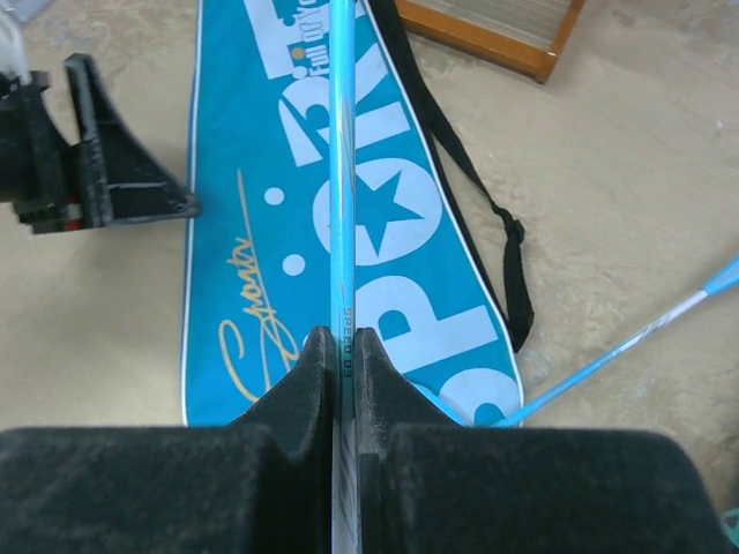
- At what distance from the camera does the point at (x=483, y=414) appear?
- That's 14.2 in.
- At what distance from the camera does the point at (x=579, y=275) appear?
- That's 16.0 in.
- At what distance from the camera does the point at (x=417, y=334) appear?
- That's 14.9 in.
